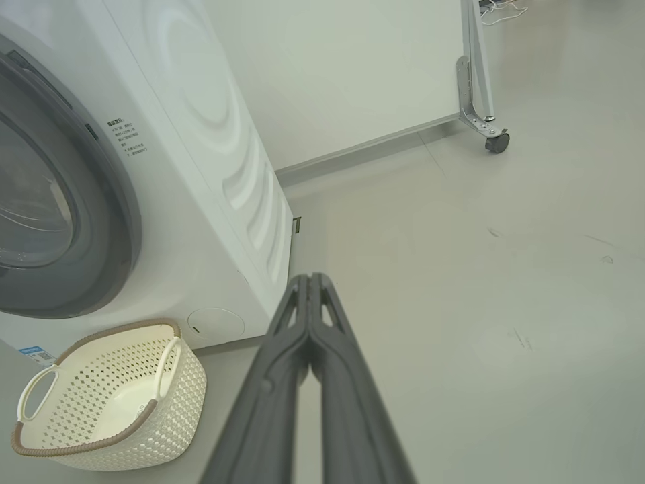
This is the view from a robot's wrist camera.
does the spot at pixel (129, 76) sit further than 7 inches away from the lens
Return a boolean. true
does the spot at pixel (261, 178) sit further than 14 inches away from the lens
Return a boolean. true
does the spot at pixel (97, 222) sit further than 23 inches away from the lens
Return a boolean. false
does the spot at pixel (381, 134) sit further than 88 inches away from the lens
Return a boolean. false
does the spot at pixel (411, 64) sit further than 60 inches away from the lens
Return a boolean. false
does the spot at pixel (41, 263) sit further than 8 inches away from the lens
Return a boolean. true
